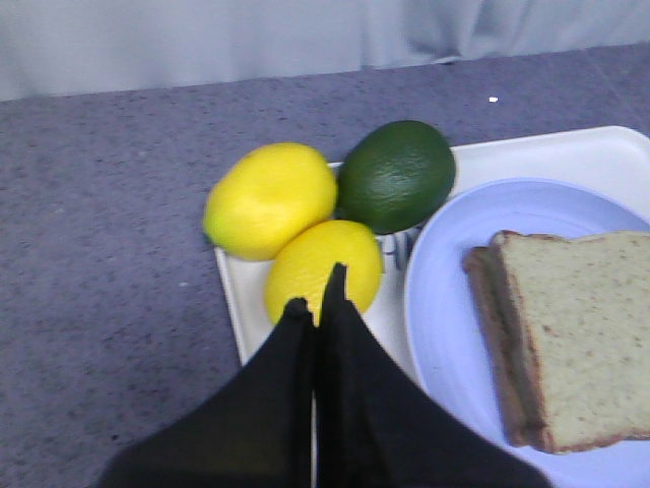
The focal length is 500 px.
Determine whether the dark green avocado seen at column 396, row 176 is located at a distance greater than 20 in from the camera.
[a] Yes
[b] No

[b]

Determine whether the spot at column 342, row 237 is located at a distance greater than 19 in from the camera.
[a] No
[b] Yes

[a]

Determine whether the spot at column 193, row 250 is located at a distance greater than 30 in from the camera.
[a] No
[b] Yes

[a]

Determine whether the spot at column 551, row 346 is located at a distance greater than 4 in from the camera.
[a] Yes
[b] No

[a]

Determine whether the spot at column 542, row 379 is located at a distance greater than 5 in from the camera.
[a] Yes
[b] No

[a]

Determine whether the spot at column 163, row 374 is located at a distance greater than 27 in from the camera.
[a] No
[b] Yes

[a]

